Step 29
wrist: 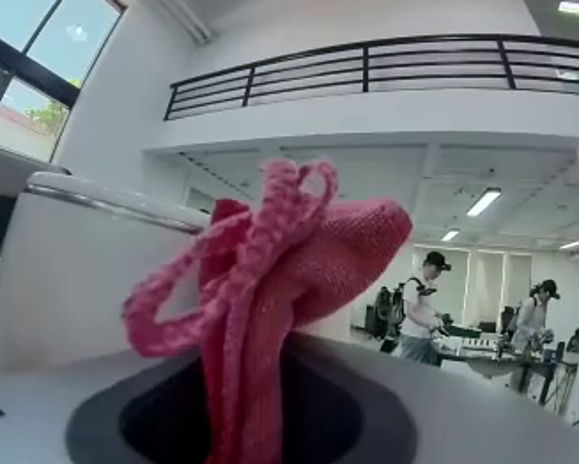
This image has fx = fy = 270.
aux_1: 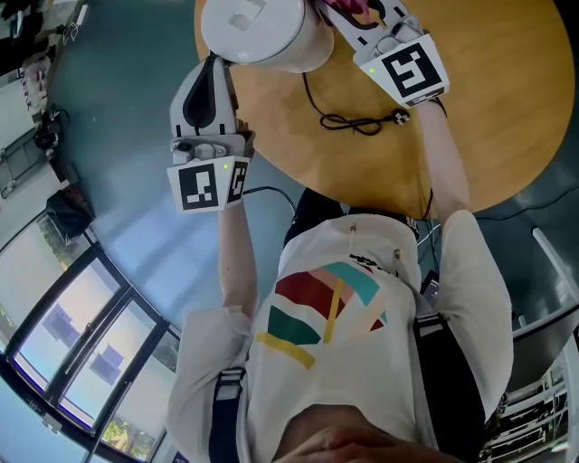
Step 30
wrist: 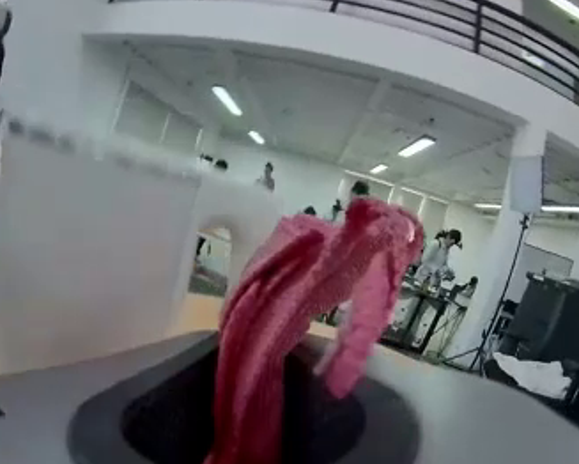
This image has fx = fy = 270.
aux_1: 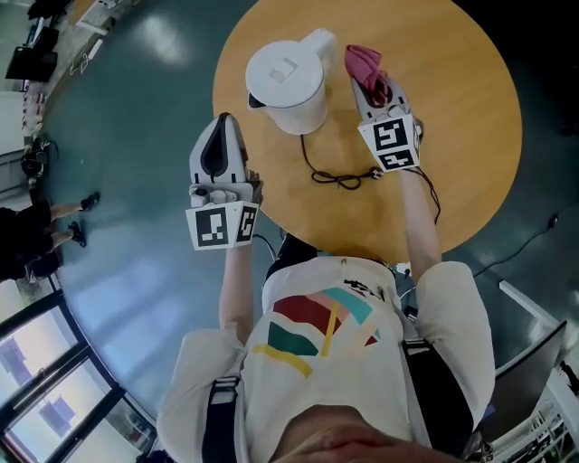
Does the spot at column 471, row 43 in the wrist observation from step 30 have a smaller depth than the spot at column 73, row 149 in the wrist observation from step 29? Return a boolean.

true

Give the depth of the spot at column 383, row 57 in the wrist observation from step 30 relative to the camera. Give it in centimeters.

214 centimetres

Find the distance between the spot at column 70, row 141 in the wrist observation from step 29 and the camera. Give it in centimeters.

258 centimetres

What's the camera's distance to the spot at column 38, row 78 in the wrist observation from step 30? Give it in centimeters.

208 centimetres

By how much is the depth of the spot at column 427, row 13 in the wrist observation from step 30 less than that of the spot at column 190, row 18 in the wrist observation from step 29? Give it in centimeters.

132 centimetres

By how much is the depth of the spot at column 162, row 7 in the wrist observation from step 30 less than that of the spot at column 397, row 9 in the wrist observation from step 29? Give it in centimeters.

47 centimetres

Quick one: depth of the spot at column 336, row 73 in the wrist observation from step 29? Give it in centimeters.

282 centimetres

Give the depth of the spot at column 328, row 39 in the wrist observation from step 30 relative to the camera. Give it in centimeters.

217 centimetres

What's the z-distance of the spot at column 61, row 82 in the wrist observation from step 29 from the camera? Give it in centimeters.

237 centimetres

